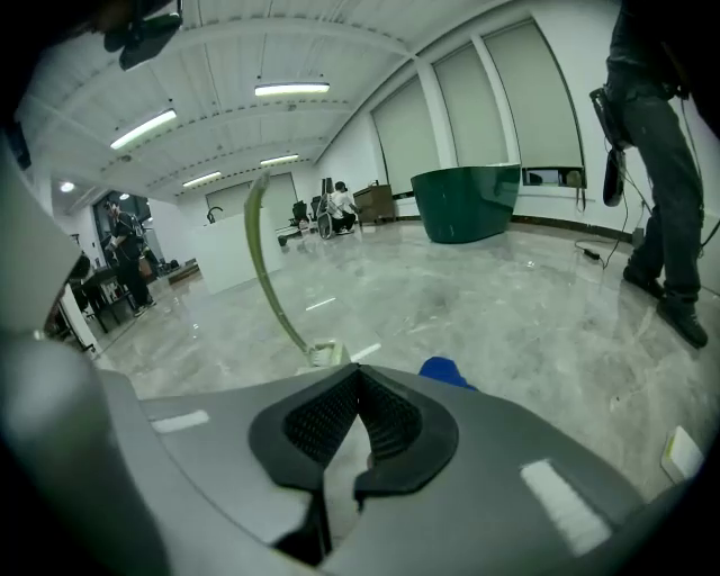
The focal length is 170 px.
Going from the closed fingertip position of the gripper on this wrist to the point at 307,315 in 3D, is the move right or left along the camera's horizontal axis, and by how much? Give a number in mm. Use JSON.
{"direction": "left", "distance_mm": 202}

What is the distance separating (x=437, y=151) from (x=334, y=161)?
3.485m

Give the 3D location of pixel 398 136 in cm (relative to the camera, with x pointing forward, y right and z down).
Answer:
(249.7, 67.6, -261.9)

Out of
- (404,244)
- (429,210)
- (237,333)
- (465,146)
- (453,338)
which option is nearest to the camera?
(453,338)

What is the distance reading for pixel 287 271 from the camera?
132.1 cm

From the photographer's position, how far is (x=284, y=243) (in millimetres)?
3543

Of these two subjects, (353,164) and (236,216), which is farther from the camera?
(353,164)

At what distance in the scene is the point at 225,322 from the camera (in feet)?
2.348

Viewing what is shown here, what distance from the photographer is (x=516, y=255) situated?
0.718 m

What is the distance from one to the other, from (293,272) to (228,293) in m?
0.550

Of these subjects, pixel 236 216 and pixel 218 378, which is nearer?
pixel 218 378

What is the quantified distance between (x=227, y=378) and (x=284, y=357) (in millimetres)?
192

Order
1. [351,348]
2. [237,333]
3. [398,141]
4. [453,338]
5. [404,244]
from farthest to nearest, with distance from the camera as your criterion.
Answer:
[398,141]
[404,244]
[237,333]
[351,348]
[453,338]

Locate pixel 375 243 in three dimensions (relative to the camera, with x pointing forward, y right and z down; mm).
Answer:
(1593, 132, -363)

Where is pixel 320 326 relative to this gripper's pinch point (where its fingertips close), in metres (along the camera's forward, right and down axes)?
(0.453, -0.133, 0.100)

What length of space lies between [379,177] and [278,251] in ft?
9.342

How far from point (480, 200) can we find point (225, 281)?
2.041 meters

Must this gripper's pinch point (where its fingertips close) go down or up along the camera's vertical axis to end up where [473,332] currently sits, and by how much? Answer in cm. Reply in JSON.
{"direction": "down", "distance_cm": 7.8}

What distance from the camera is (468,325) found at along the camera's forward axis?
40.8 cm

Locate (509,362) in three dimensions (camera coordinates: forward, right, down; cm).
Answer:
(27.4, 31.3, 17.2)

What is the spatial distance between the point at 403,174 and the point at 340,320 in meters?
3.223

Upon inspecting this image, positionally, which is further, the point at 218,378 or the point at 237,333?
the point at 237,333

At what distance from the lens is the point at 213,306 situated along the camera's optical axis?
950 mm

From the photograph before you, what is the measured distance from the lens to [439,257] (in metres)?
0.933

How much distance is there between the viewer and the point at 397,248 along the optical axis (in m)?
1.279

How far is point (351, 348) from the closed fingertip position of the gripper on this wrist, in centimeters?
35.8

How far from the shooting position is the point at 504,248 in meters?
0.857
